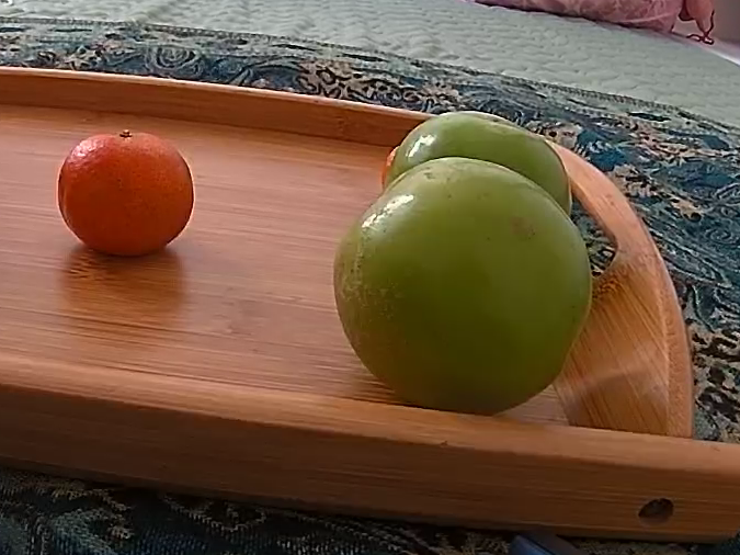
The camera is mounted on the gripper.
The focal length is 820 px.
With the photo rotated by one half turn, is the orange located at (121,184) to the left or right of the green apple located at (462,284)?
right
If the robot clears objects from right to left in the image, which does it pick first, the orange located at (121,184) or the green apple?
the green apple
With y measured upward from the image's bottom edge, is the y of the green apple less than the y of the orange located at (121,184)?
yes
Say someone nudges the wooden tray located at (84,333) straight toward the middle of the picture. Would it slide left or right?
right
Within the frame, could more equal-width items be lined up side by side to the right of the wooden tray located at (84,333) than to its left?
yes
